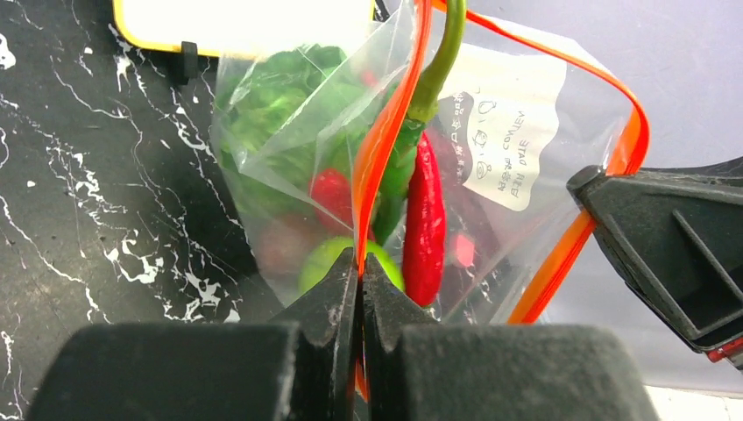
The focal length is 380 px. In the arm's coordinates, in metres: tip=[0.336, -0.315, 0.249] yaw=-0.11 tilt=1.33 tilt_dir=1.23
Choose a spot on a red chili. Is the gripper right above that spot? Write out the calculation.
Red chili: at (424, 246)
Going straight down, the gripper lands at: (169, 310)
Error right in the picture ≈ 0.023 m
Error up in the picture ≈ 0.008 m
Picture right, in the arm's axes = (cos(yaw), sin(yaw)) = (cos(-0.11), sin(-0.11)) = (0.994, -0.110)
Picture up, in the arm's axes = (-sin(yaw), cos(yaw)) = (0.110, 0.994)
Move = error right · picture right + error up · picture up = 0.023 · (0.994, -0.110) + 0.008 · (0.110, 0.994) = (0.024, 0.005) m
New position = tip + move = (0.336, -0.315) + (0.024, 0.005) = (0.360, -0.310) m
Distance to move = √(0.024² + 0.005²) = 0.025 m
Lined up (within 0.02 m)? 0.025 ≥ 0.02, so no
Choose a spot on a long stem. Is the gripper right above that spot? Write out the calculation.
Long stem: at (455, 32)
Going straight down, the gripper lands at: (169, 310)
Error right in the picture ≈ -0.021 m, after correcting for the viewing angle (in raw pixels, the point is right of the landing spot)
Error up in the picture ≈ 0.054 m
Picture right, in the arm's axes = (cos(yaw), sin(yaw)) = (cos(-0.11), sin(-0.11)) = (0.994, -0.110)
Picture up, in the arm's axes = (-sin(yaw), cos(yaw)) = (0.110, 0.994)
Move = error right · picture right + error up · picture up = -0.021 · (0.994, -0.110) + 0.054 · (0.110, 0.994) = (-0.015, 0.056) m
New position = tip + move = (0.336, -0.315) + (-0.015, 0.056) = (0.321, -0.259) m
Distance to move = √((-0.015)² + 0.056²) = 0.058 m
Lined up (within 0.02 m)? 0.058 ≥ 0.02, so no
